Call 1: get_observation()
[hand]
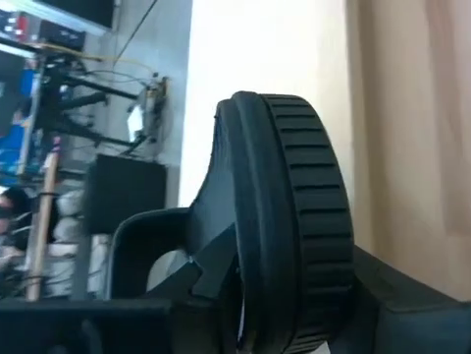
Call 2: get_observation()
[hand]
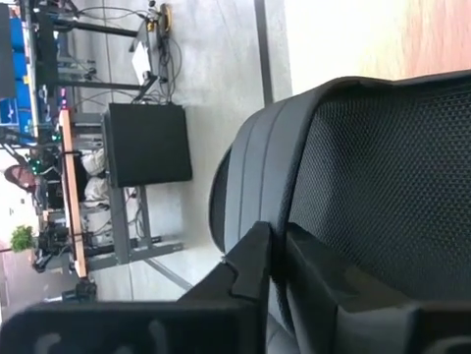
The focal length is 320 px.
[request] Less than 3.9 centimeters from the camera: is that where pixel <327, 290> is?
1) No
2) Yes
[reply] 1
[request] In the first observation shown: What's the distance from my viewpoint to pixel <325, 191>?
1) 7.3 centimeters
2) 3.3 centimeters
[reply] 1
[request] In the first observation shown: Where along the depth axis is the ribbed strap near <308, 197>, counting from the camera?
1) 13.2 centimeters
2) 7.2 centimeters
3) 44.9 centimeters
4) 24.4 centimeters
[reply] 2
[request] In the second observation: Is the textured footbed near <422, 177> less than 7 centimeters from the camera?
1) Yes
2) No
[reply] 2
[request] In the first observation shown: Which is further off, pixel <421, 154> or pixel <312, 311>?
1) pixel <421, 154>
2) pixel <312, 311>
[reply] 1
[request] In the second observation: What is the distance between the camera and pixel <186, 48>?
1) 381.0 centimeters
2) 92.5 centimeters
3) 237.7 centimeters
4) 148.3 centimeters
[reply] 3
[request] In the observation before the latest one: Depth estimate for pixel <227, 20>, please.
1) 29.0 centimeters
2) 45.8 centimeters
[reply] 1
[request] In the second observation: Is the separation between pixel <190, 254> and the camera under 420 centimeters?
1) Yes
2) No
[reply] 1
